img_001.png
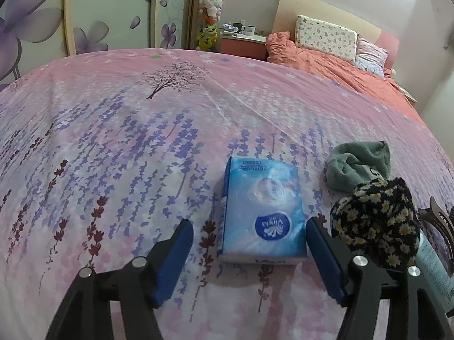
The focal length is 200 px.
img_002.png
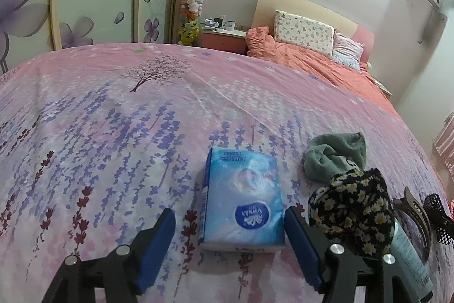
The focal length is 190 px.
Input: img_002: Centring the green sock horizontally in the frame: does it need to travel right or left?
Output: left
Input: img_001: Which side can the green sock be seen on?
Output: right
